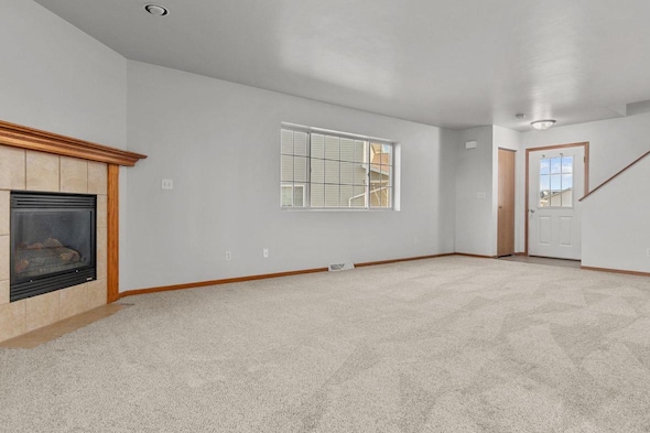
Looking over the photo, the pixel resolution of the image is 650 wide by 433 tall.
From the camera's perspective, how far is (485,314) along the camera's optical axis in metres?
3.39

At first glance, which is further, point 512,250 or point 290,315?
point 512,250

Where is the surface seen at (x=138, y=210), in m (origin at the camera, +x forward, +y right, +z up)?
(4.09, -2.03, 0.06)

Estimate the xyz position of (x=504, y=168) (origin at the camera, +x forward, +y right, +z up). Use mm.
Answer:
(7506, 3485, 944)

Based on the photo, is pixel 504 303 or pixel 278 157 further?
pixel 278 157

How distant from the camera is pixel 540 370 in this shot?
2.22 m

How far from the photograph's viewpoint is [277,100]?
5141 mm

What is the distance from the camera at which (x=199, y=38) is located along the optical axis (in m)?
3.49

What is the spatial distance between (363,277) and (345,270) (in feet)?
1.91

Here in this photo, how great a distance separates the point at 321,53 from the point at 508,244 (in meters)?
5.73

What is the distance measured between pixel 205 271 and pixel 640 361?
400cm

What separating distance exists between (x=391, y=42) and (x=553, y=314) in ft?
9.41

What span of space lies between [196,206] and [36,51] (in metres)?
2.06

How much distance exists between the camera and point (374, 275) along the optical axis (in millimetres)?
5302

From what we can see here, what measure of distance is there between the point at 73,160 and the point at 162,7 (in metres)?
1.52

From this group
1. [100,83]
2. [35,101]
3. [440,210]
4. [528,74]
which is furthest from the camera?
[440,210]

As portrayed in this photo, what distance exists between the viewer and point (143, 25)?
3.26 meters

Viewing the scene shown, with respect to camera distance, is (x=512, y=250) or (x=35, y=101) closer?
(x=35, y=101)

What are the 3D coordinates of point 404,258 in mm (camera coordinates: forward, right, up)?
(6873, 1431, -752)

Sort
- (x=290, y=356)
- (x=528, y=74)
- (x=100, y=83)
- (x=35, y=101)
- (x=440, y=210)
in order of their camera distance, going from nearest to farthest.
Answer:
1. (x=290, y=356)
2. (x=35, y=101)
3. (x=100, y=83)
4. (x=528, y=74)
5. (x=440, y=210)

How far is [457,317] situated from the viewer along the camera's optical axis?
3279mm

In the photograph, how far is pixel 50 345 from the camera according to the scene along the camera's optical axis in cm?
257

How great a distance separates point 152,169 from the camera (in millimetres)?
4166
